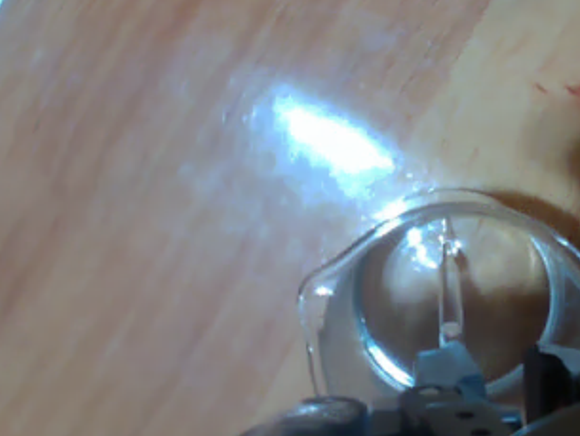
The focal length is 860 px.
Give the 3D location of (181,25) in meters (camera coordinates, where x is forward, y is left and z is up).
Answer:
(0.331, 0.042, 0.074)

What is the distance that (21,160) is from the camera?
0.345m

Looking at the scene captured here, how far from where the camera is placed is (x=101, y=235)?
342 mm

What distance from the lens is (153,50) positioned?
1.095 feet

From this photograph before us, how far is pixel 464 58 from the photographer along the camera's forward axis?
0.314 m

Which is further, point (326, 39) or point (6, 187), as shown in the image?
point (6, 187)

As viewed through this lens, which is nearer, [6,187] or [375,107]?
[375,107]

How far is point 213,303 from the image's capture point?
1.103 feet

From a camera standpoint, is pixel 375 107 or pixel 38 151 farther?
pixel 38 151

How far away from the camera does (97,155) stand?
1.116 feet

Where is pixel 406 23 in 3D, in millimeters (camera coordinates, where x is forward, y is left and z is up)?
(317, -43, 73)

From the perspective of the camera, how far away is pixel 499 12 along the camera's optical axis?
0.311 meters

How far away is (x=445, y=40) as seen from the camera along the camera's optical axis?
12.40 inches

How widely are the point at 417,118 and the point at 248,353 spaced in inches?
4.35

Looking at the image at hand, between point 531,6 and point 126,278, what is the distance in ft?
0.608

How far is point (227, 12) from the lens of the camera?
328 millimetres

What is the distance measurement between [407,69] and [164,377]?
0.496 feet

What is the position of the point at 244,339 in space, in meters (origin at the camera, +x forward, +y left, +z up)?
(0.335, 0.017, -0.047)

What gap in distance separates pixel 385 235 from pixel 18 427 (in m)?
0.164

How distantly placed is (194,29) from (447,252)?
0.128 metres

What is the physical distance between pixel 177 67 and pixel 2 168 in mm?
80
